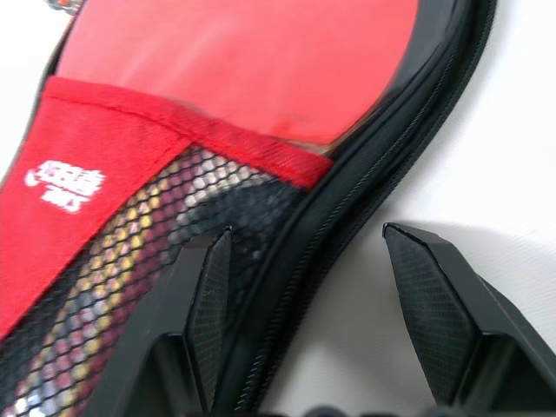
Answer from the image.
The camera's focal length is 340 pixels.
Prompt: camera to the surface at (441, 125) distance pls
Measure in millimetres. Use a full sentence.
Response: The distance from the camera to the surface at (441, 125) is 110 mm.

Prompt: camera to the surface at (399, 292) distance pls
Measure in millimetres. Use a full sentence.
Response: The distance from the camera to the surface at (399, 292) is 94 mm.

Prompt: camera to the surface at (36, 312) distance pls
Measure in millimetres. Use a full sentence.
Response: The distance from the camera to the surface at (36, 312) is 100 mm.

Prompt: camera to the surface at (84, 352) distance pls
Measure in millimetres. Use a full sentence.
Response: The distance from the camera to the surface at (84, 352) is 90 mm.

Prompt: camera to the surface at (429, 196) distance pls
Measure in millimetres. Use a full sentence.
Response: The distance from the camera to the surface at (429, 196) is 107 mm.

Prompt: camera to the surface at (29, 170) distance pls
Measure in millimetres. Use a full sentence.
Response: The distance from the camera to the surface at (29, 170) is 123 mm.

